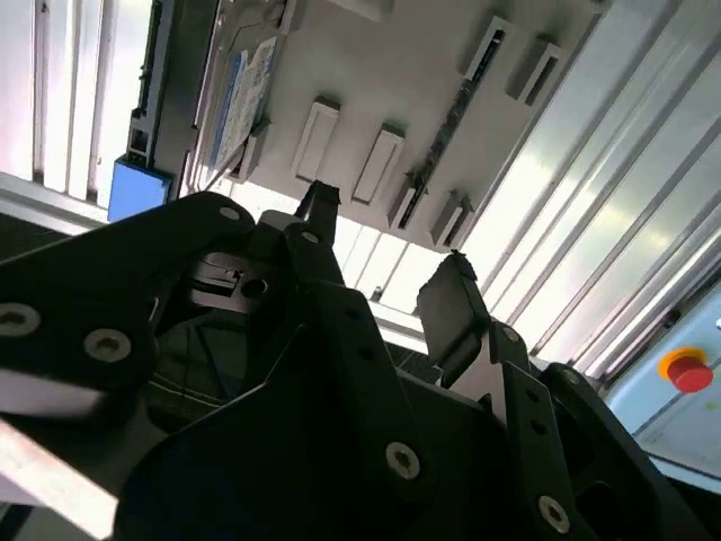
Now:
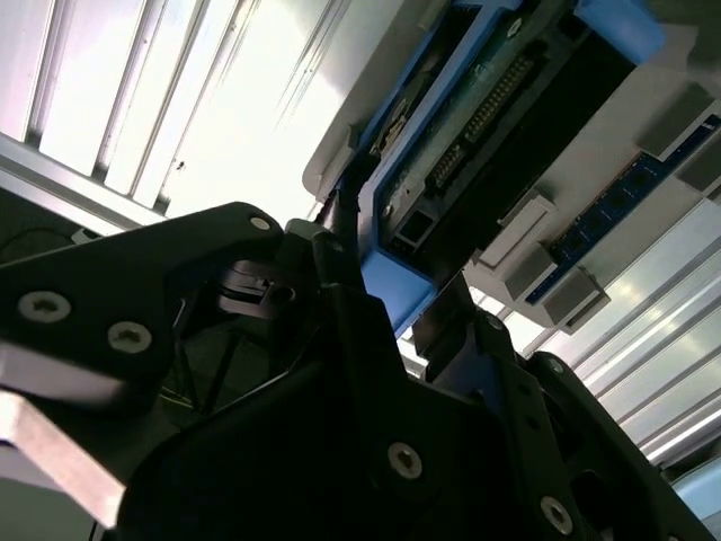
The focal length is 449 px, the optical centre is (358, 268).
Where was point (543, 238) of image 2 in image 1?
[409, 170]
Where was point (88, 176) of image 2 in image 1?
[30, 181]
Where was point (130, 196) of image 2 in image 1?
[66, 193]
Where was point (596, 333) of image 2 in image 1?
[493, 253]
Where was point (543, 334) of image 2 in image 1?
hidden
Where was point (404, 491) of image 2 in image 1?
on the gripper
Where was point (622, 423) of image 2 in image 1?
[550, 340]
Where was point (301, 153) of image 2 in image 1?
hidden
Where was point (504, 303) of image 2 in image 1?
[394, 236]
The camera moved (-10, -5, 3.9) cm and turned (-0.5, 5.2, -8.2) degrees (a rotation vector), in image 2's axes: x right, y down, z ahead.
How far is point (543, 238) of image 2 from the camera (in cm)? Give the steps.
Same point in image 1: (409, 170)
Lens distortion: small
Without the rotation = (409, 170) rotated by (0.5, -5.2, 8.2) degrees = (382, 172)
Disparity in x = 382 - 543 = -161 px
Pixels from centre = 382 - 358 = 24 px
Depth = (focal length * move right - pixels from centre * move ahead) / disparity = (449 * (-10) - 24 * 3.9) / (-161) = (-4490 - 93.6) / (-161) = -4583.6 / (-161) = 28.5 cm
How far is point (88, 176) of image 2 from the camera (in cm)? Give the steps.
Same point in image 1: (30, 181)
Lens distortion: small
Without the rotation = (30, 181) rotated by (0.5, -5.2, 8.2) degrees = (-20, 118)
Disparity in x = -20 - 88 = -108 px
Pixels from centre = -20 - 358 = -378 px
Depth = (focal length * move right - pixels from centre * move ahead) / disparity = (449 * (-10) - (-378) * 3.9) / (-108) = (-4490 - (-1474.2)) / (-108) = -3015.8 / (-108) = 27.9 cm
